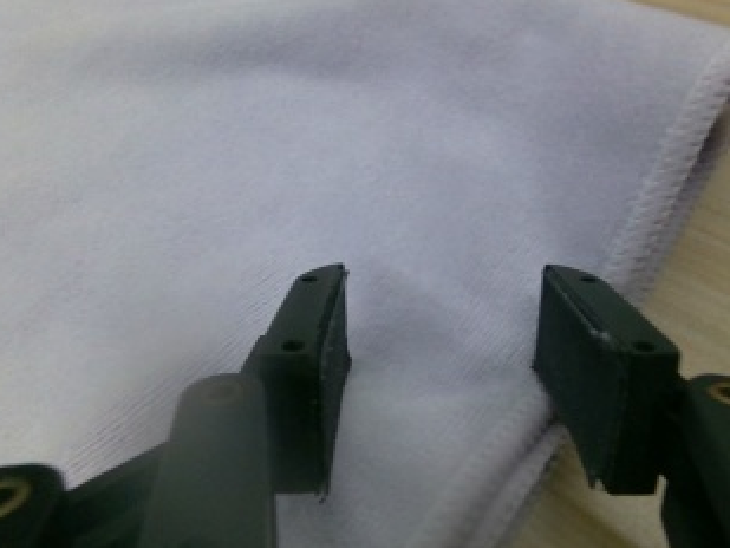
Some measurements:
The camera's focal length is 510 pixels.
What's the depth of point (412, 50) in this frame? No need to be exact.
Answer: 16 cm from the camera.
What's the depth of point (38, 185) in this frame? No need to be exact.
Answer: 18 cm from the camera.
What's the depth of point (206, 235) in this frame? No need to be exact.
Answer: 15 cm from the camera.
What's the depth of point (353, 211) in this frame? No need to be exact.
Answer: 14 cm from the camera.
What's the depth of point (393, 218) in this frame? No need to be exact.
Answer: 13 cm from the camera.
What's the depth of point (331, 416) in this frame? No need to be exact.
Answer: 8 cm from the camera.
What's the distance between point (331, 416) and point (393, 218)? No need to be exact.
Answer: Straight line: 6 cm.
